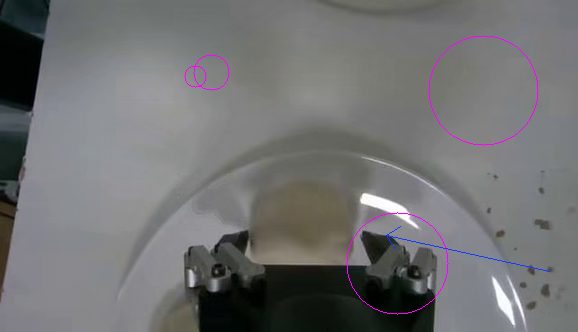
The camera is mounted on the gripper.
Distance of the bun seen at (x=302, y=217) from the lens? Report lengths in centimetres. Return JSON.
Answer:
{"value_cm": 24.1}
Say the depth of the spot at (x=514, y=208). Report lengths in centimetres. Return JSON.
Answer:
{"value_cm": 26.2}
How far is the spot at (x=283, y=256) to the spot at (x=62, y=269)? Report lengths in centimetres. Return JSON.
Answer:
{"value_cm": 17.6}
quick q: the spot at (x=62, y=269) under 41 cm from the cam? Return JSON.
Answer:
{"value": true}
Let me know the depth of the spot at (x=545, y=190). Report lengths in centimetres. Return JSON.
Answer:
{"value_cm": 26.5}
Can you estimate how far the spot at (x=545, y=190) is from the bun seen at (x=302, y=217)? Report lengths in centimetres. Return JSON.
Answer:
{"value_cm": 22.2}
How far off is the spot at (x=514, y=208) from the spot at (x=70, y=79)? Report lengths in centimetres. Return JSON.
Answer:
{"value_cm": 40.4}
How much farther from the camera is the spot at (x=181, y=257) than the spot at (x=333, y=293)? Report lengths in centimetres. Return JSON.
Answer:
{"value_cm": 8.5}
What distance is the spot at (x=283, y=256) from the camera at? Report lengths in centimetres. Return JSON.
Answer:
{"value_cm": 24.0}
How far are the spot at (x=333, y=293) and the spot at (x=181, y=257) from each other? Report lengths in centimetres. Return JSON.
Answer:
{"value_cm": 13.5}
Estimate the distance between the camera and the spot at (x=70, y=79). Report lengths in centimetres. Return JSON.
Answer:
{"value_cm": 25.1}
